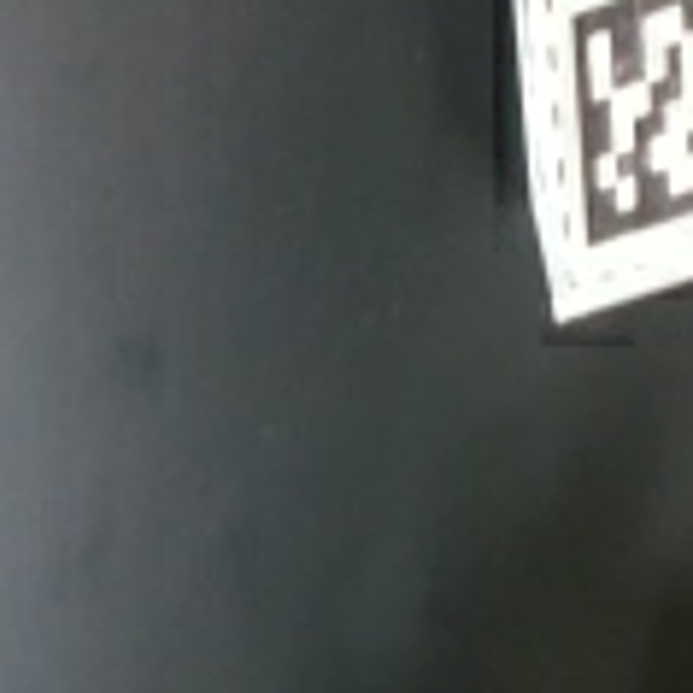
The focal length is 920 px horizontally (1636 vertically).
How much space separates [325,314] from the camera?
0.572 feet

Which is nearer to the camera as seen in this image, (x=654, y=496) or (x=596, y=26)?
(x=596, y=26)

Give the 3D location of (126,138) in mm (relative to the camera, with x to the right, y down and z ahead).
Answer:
(-39, -21, 170)

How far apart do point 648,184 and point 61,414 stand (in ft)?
0.368

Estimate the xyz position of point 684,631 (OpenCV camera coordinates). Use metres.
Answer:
(0.069, 0.033, 0.184)

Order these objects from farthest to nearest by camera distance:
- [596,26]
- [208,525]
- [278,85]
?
1. [208,525]
2. [278,85]
3. [596,26]

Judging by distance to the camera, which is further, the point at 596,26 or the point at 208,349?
the point at 208,349

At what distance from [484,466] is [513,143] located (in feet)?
0.120

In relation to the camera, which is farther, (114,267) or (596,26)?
(114,267)

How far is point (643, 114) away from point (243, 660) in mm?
104

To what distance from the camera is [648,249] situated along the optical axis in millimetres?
136

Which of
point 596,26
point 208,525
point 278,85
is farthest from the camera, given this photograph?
point 208,525

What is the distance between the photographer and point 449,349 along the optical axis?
0.174m

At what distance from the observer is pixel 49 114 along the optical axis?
170 millimetres

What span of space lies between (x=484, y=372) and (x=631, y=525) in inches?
1.37

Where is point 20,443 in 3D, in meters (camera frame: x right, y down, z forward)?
(-0.063, 0.011, 0.185)

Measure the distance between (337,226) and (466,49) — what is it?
2.9 centimetres

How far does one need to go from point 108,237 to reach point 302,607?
0.182ft

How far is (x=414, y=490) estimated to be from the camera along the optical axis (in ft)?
0.594

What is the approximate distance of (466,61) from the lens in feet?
0.532

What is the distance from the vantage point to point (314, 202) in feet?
0.557

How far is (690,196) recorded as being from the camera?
0.439 ft

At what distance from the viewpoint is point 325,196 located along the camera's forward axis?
0.556ft
